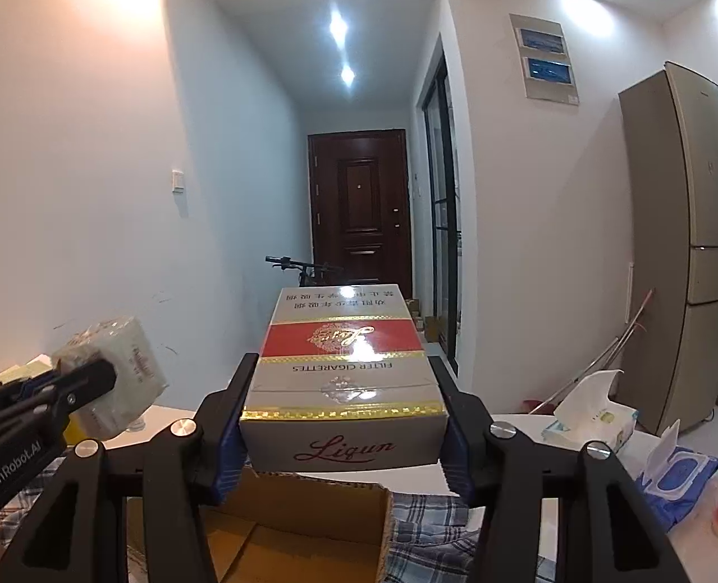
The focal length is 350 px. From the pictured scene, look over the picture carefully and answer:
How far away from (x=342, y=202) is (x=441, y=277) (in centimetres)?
174.6

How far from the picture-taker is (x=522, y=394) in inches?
62.16

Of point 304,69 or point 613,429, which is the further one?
point 304,69

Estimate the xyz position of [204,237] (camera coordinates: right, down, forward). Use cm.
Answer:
(-72.6, -25.2, 150.0)

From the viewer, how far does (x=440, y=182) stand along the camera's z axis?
2585mm

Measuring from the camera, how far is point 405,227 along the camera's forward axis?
4.070m

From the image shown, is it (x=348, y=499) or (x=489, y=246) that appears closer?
(x=348, y=499)

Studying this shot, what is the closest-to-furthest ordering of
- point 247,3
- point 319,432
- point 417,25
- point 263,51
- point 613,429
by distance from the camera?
point 319,432 → point 613,429 → point 247,3 → point 417,25 → point 263,51

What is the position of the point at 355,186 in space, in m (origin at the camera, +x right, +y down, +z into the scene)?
(-0.040, -1.253, 4.004)

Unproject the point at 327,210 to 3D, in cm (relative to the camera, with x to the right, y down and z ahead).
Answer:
(-37.5, -97.9, 407.2)

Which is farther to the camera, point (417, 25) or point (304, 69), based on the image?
point (304, 69)

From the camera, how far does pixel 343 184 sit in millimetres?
4006

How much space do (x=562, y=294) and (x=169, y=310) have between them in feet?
5.727

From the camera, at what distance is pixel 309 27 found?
5.949 feet

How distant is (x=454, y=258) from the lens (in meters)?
2.518

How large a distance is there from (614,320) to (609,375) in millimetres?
1546

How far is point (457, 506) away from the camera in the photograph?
1.065ft

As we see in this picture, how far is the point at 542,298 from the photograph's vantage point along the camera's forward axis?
58.43 inches

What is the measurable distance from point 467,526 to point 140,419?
1.656ft

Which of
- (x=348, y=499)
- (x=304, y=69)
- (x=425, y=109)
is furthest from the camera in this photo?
(x=425, y=109)

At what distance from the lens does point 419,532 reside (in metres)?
0.289

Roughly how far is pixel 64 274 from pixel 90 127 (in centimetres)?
43.9

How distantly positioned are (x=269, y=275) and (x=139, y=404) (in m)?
2.409
